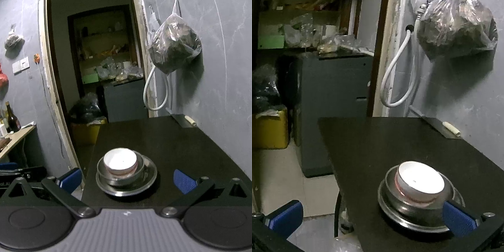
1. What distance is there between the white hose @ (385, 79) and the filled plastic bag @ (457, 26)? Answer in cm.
Approximately 39.2 centimeters.
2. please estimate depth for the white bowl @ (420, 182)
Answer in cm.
Approximately 34.4 centimeters.
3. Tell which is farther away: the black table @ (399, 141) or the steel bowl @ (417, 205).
The black table.
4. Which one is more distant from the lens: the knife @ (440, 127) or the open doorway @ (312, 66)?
The open doorway.
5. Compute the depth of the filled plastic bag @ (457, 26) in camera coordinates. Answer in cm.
Approximately 56.8 centimeters.
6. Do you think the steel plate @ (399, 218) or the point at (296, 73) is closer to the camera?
The steel plate @ (399, 218).
